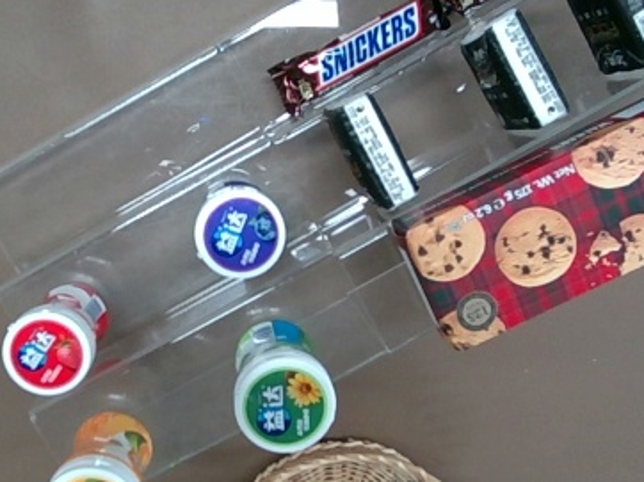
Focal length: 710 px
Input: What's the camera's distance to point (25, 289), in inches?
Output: 20.7 in
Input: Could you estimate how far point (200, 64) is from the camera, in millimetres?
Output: 554 mm
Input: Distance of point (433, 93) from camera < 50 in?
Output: Yes
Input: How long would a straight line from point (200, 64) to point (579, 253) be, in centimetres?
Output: 31.2 cm
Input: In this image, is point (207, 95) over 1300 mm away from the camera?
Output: No
